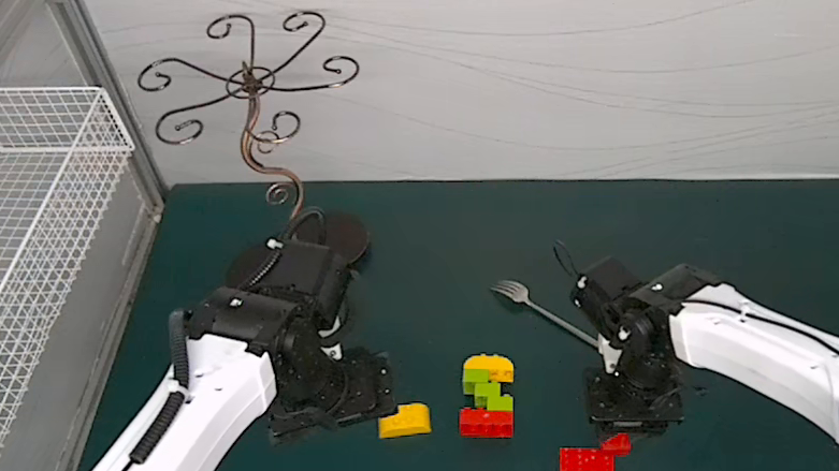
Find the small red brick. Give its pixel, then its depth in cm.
(477, 423), 95.9 cm
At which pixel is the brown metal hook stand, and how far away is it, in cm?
(342, 240), 113.9 cm
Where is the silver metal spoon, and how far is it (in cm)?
(506, 288), 110.7 cm
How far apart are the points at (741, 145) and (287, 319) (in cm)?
85.6
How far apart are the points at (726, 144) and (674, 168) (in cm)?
8.9
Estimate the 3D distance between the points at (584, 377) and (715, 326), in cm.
23.5
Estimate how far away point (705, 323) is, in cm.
64.2
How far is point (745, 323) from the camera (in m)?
0.625
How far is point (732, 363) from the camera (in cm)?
62.9
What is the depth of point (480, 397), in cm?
97.3
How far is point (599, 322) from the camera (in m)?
0.782
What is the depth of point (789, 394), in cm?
58.1
